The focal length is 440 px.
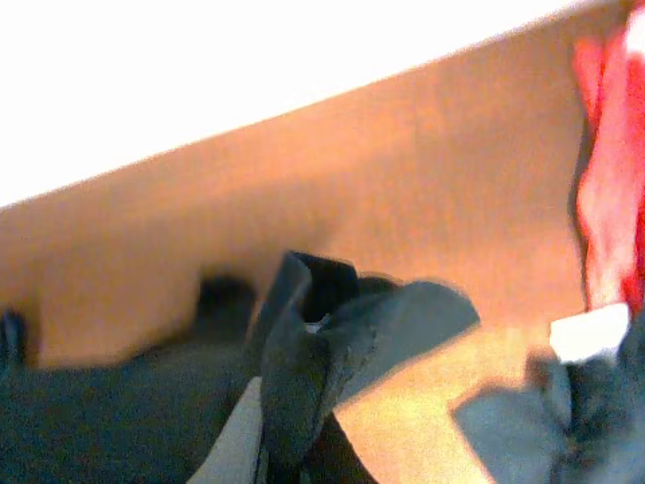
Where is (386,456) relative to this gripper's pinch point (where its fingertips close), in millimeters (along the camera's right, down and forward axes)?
(81, 211, 412)

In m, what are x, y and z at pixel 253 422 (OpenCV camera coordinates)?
(-0.011, 0.029, 0.070)

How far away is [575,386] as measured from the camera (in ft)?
1.547

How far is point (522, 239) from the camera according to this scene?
0.556 meters

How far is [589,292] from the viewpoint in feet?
1.675

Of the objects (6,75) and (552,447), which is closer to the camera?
(552,447)

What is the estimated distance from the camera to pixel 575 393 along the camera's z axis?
46.9 centimetres

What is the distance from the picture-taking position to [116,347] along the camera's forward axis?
661 mm

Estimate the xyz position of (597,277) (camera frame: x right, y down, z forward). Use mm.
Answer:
(302, 39, 509)

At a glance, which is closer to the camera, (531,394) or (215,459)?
(215,459)

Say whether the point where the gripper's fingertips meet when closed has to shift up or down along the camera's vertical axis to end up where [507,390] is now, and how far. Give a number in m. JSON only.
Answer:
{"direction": "down", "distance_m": 0.129}

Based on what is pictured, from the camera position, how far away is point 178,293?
665 millimetres

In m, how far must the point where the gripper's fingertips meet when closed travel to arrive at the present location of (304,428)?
0.027

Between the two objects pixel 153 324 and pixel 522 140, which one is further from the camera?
pixel 153 324

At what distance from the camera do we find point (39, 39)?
0.554m

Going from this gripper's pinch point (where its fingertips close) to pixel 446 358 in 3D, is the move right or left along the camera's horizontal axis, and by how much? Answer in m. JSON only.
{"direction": "right", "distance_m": 0.154}

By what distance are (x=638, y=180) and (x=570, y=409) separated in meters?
0.272

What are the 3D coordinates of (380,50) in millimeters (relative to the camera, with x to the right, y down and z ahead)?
(88, -294, 677)

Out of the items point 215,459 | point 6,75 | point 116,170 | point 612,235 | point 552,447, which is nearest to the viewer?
point 215,459

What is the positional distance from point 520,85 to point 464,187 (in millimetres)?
173

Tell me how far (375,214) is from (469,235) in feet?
0.415

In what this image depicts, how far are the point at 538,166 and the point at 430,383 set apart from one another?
0.309 metres

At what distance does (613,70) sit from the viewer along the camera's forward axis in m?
0.583

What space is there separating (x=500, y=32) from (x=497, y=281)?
0.389 meters

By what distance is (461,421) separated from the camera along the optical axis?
49.8 centimetres

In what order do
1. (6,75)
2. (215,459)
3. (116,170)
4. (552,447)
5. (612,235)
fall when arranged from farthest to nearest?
(116,170), (6,75), (612,235), (552,447), (215,459)

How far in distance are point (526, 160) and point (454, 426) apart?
1.132ft
